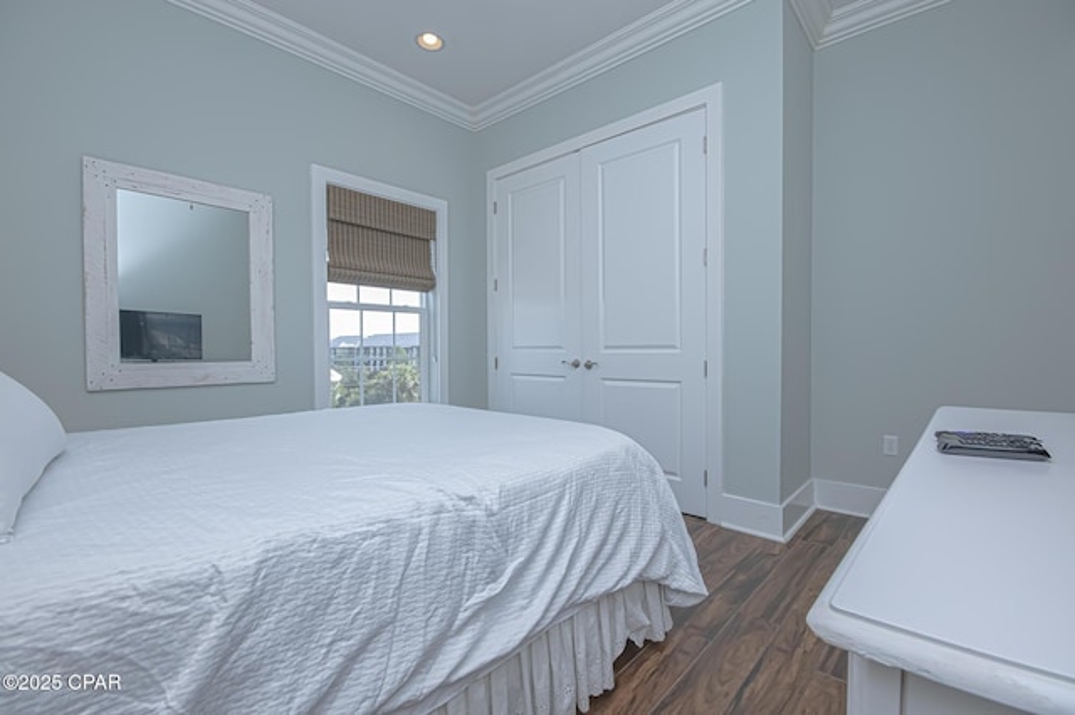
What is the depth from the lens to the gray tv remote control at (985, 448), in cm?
103.0
